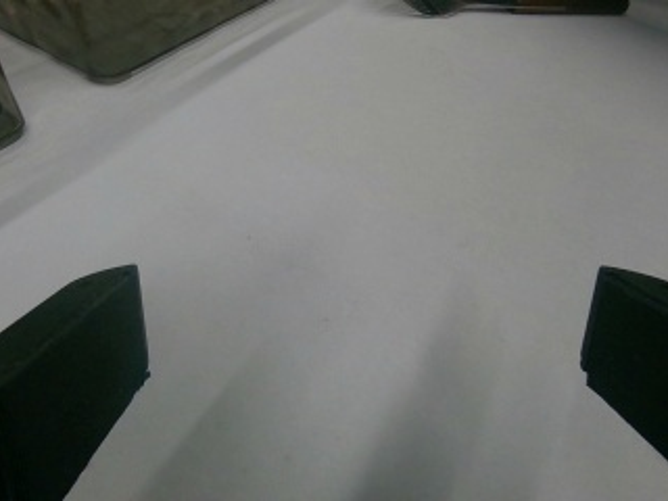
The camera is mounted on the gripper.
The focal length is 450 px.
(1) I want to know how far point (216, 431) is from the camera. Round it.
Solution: approx. 12 cm
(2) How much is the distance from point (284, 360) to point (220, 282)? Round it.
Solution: approx. 3 cm
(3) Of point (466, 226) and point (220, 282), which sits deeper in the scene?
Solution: point (466, 226)
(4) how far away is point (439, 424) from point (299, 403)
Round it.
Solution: approx. 4 cm
